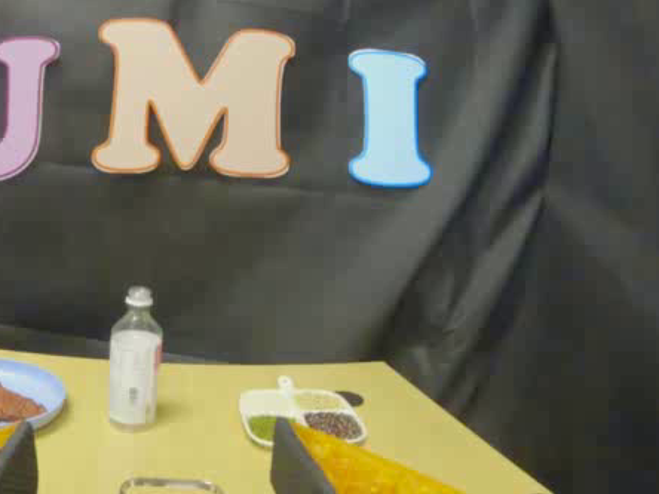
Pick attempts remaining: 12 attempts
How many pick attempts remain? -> There are 12 pick attempts remaining.
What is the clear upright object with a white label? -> A bottle
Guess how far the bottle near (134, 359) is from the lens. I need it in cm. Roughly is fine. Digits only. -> 50
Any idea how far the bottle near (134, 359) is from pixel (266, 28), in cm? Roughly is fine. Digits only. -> 71
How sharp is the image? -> Slightly soft and blurry
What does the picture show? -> A yellow table holds a clear bottle, a divided white dish of seasonings and part of a plate of food, in front of a dark cloth with large colorful letters, with gripper fingers at the bottom edge.
